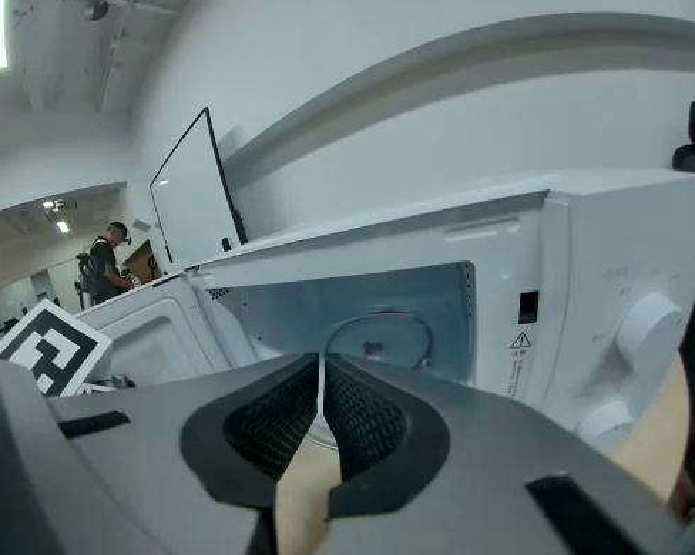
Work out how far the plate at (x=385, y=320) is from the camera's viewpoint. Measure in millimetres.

Looks like 400 mm.

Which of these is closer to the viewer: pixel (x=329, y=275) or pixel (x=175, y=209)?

Looks like pixel (x=329, y=275).

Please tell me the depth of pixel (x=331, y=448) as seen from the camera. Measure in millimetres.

It's 236 mm away.

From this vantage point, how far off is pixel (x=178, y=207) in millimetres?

1149 mm or so.

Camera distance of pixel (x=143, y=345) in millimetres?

It's about 180 mm away.

